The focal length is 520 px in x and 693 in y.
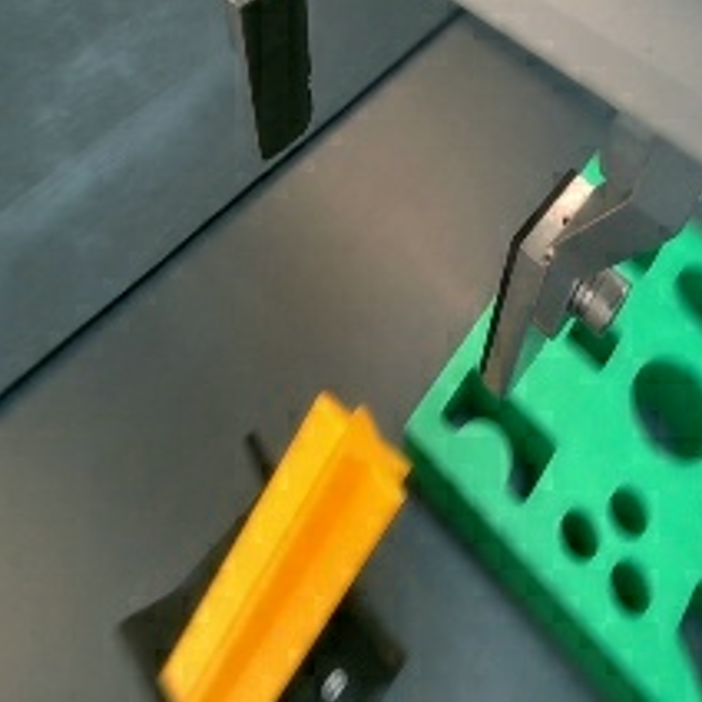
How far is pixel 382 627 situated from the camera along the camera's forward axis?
25.9 cm

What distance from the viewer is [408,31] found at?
50.0 cm

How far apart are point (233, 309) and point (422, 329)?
0.146 meters

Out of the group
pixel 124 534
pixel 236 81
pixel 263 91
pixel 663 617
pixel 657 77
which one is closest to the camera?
pixel 657 77

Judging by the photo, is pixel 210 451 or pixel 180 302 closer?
pixel 210 451

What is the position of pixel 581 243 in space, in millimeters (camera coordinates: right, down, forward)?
(44, -15, 97)

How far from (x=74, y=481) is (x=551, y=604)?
0.311 m

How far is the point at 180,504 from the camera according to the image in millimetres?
348

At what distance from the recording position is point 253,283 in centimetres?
41.1

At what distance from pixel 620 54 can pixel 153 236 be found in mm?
390

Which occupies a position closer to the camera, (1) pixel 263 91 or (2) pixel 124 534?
(1) pixel 263 91

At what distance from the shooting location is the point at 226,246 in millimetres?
424

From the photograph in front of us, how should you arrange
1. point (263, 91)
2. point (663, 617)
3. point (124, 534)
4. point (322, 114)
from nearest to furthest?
point (263, 91)
point (663, 617)
point (124, 534)
point (322, 114)

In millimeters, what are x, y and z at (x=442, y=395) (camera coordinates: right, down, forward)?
(56, 21, 320)

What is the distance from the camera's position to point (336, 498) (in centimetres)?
22.8

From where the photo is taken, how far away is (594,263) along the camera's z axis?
0.317 feet

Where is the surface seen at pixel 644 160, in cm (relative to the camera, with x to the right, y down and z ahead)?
(4.9, -2.4, 8.5)

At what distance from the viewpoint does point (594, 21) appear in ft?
0.228

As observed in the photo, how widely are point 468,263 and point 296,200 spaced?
15.1 centimetres

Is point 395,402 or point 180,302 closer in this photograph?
point 395,402

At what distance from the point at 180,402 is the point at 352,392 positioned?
124mm

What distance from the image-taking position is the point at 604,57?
0.071 meters

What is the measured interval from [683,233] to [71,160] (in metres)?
0.448
